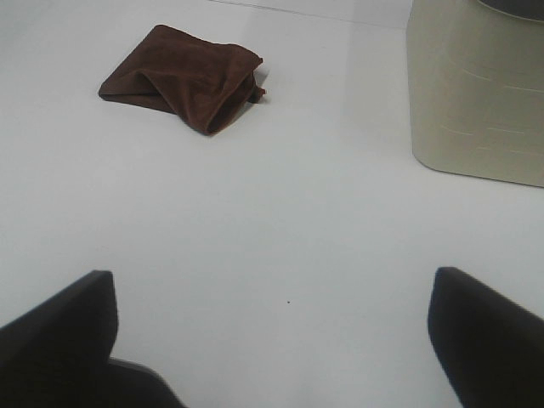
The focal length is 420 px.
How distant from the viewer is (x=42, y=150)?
465mm

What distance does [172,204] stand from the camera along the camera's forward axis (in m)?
0.430

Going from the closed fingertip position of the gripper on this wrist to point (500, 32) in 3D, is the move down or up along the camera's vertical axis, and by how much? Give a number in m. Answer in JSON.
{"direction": "up", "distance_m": 0.160}

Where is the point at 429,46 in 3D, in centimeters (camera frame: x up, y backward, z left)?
(15.8, -47.3, -17.3)

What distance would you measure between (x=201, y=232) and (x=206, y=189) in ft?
0.173

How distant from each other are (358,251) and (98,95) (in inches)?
14.27

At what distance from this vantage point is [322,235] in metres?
0.416

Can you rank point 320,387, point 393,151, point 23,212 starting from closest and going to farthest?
point 320,387
point 23,212
point 393,151

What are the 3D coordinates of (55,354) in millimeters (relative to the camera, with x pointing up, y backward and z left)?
(-34, -89, 45)

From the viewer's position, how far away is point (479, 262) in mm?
407

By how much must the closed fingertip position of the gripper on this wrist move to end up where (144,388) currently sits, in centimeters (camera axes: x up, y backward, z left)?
(-11.7, -19.9, 9.5)

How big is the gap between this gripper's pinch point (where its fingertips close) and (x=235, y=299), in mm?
259

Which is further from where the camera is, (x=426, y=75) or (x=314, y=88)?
(x=314, y=88)

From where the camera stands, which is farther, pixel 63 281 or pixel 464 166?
pixel 464 166

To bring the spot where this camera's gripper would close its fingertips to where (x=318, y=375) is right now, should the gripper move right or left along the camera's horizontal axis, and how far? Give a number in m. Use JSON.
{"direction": "right", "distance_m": 0.036}

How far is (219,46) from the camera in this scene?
0.590 m

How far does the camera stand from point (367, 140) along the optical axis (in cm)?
50.3

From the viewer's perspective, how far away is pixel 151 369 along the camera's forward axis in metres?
0.330

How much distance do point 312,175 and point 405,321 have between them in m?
0.176

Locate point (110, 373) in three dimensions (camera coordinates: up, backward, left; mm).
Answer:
(-140, -326, 122)

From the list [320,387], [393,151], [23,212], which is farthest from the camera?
[393,151]

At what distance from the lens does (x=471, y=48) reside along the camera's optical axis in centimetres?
37.4

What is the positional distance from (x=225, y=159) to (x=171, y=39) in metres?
0.239

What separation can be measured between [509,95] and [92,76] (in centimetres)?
47.7

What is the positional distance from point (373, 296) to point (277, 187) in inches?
5.81

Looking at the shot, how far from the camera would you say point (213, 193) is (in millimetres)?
441
